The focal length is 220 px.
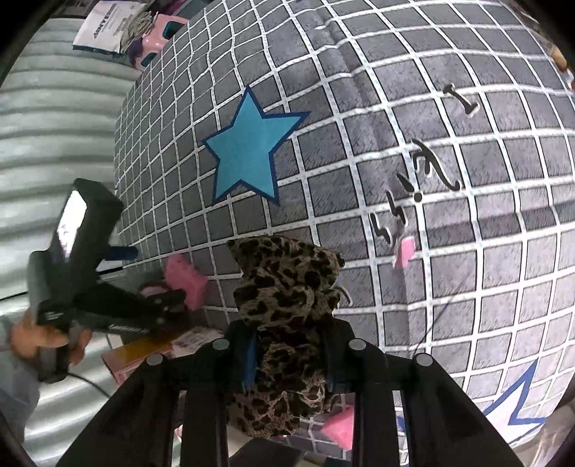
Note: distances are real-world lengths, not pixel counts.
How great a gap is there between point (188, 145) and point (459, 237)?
0.34 m

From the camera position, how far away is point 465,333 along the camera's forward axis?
0.461 ft

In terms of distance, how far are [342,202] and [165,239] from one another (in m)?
0.29

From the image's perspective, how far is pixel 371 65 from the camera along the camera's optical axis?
0.14 metres

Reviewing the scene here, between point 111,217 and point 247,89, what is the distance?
200 mm

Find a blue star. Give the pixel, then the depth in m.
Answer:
(252, 151), 0.221 m

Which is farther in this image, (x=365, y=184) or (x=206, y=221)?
(x=206, y=221)

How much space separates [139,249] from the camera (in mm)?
391

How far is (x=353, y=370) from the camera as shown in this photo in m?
0.07

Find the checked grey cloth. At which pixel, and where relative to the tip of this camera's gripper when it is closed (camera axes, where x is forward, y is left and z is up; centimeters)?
(413,151), offset (1.7, -9.9, 11.2)

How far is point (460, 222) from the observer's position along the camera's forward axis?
13.6 cm

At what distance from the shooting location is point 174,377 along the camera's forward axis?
0.06m

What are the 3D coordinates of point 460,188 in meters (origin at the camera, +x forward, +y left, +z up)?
(0.132, -0.135, 0.045)

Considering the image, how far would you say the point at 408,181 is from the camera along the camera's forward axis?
6.03 inches

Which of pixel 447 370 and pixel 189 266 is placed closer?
pixel 447 370

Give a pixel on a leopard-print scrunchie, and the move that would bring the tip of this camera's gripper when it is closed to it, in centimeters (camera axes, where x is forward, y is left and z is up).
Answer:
(286,287), offset (-3.6, 0.2, 1.8)

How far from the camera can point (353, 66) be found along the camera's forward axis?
0.15 m

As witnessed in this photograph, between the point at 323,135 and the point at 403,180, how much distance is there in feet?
0.26

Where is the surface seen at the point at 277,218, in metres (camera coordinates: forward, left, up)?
(0.217, 0.011, 0.026)

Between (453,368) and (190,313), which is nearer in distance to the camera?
(453,368)
